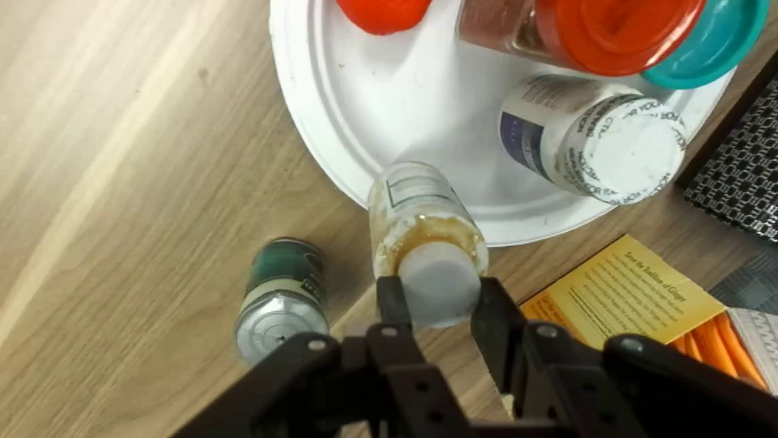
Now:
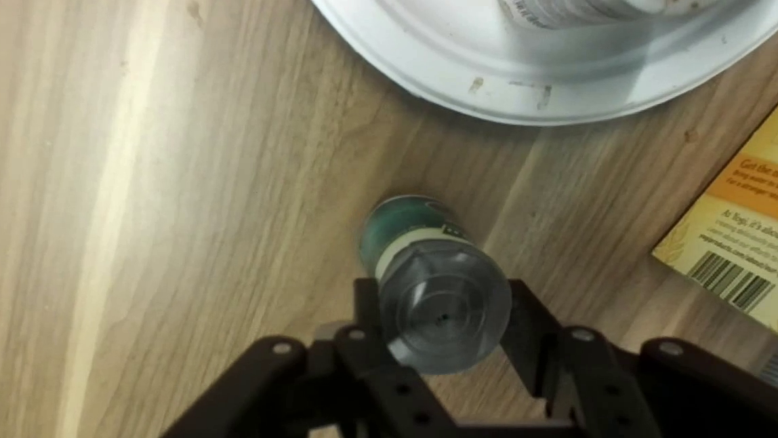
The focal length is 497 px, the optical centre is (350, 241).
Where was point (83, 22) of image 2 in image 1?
[116, 54]
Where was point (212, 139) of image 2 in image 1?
[186, 164]
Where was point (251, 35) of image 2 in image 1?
[239, 105]
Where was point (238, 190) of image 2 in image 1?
[194, 205]
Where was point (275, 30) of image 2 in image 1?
[257, 108]
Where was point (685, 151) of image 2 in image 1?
[513, 277]
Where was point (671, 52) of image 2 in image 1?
[508, 218]
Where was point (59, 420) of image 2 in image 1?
out of view
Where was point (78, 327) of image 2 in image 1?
[33, 264]
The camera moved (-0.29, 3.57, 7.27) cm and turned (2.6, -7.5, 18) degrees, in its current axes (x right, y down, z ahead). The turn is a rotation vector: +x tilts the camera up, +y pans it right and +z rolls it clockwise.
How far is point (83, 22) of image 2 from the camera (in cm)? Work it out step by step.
In image 1: (116, 54)
Lens distortion: small
With the camera's turn undone = (116, 54) rotated by (-2.6, 7.5, -18) degrees = (154, 154)
Shift in y = 154 − 22 = 132 px
Pixels from centre = 154 − 241 = -87 px
Depth = (focal length × move down − pixels from centre × move ahead) / shift = (497 × 3.57 − (-87) × 7.27) / 132 = (1774.29 − (-632.49)) / 132 = 2406.78 / 132 = 18.2 cm
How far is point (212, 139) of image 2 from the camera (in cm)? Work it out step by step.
In image 1: (186, 164)
Lens distortion: small
With the camera's turn undone = (186, 164) rotated by (-2.6, 7.5, -18) degrees = (244, 231)
Shift in y = 231 − 139 = 92 px
Pixels from centre = 231 − 241 = -10 px
Depth = (focal length × move down − pixels from centre × move ahead) / shift = (497 × 3.57 − (-10) × 7.27) / 92 = (1774.29 − (-72.7)) / 92 = 1846.99 / 92 = 20.1 cm
